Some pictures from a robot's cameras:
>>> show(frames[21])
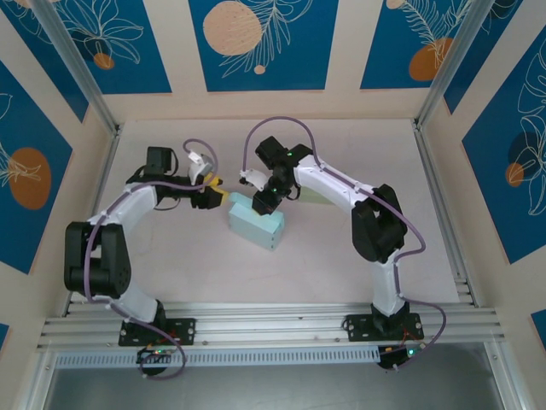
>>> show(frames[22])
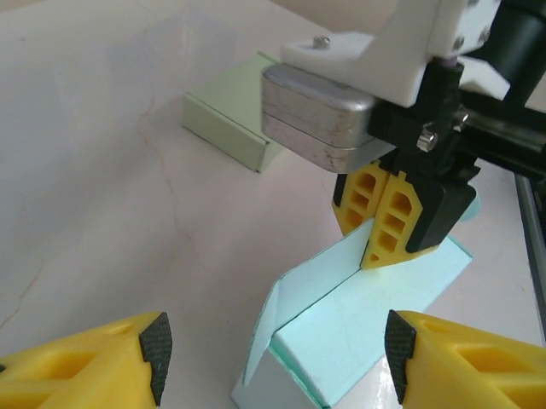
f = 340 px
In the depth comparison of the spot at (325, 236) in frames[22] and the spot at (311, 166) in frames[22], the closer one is the spot at (325, 236) in frames[22].
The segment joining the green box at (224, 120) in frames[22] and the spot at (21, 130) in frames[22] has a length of 0.186 m.
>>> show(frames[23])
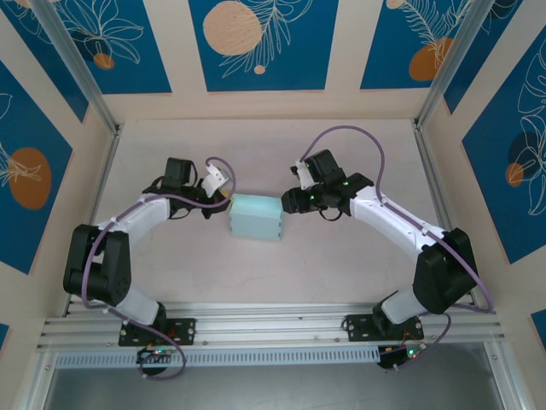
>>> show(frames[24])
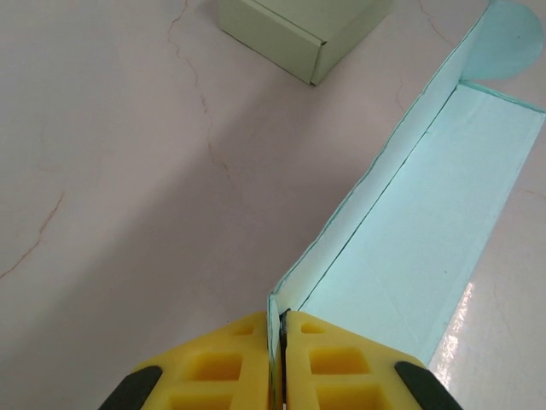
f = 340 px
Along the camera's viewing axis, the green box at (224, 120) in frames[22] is 0.334 m out.
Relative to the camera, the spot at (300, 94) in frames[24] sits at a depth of 0.279 m.
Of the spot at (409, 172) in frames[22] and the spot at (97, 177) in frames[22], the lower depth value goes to the spot at (409, 172) in frames[22].
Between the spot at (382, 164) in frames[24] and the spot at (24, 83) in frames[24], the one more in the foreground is the spot at (382, 164) in frames[24].
